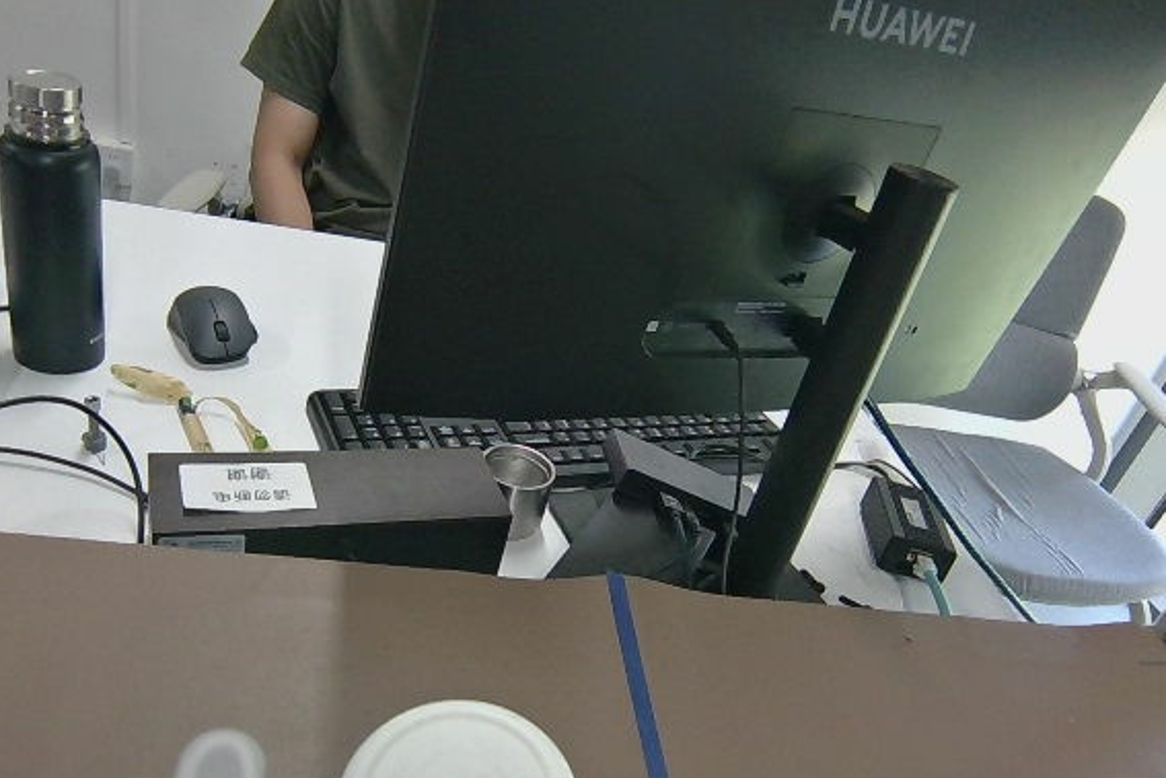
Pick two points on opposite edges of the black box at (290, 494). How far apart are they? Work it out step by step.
True size ≈ 22.7 cm
Edge pixels: (151, 483), (509, 513)
Size in the image = √((509 - 151)² + (513 - 483)²) = 359 px
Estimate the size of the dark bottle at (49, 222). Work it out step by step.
True size ≈ 22.8 cm
Edge pixels: (45, 72), (53, 370)
Size in the image = √((53 - 45)² + (370 - 72)²) = 298 px
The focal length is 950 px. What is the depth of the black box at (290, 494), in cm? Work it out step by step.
Depth = focal length × true size / size in the image = 950 × 22.7 / 359 = 60.1 cm
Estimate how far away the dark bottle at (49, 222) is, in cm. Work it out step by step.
Depth = focal length × true size / size in the image = 950 × 22.8 / 298 = 72.7 cm
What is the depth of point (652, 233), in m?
0.553
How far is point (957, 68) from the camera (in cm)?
55.2
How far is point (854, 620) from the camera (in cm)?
55.9
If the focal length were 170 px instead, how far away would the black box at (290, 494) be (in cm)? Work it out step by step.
Depth = focal length × true size / size in the image = 170 × 22.7 / 359 = 10.7 cm
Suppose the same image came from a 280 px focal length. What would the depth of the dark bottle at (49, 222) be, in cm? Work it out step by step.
Depth = focal length × true size / size in the image = 280 × 22.8 / 298 = 21.4 cm
